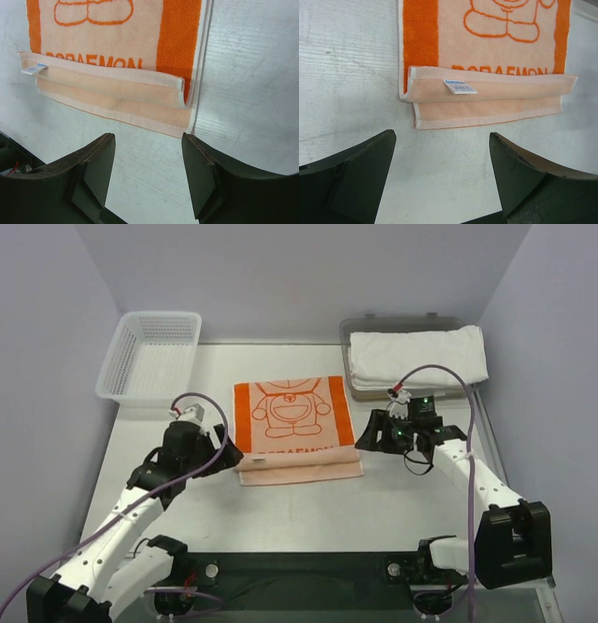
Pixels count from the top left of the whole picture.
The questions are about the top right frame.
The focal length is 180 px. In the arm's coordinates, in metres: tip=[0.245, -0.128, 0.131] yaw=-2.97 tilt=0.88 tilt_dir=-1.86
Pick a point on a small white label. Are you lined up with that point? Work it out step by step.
Small white label: pixel (461, 87)
Going straight down, the gripper lands at: (404, 116)
Offset right in the image ≈ 0.069 m
Offset up in the image ≈ 0.042 m
Image right, in the arm's axes = (cos(yaw), sin(yaw)) = (cos(-2.97), sin(-2.97)) = (-0.985, -0.171)
Image up, in the arm's axes = (-sin(yaw), cos(yaw)) = (0.171, -0.985)
Move = offset right * image right + offset up * image up = 0.069 * (-0.985, -0.171) + 0.042 * (0.171, -0.985) = (-0.061, -0.053) m
New position = tip + move = (0.245, -0.128) + (-0.061, -0.053) = (0.184, -0.181) m
Length of the move = sqrt((-0.061)^2 + (-0.053)^2) = 0.081 m
Lined up (within 0.02 m)? 0.081 >= 0.02, so no
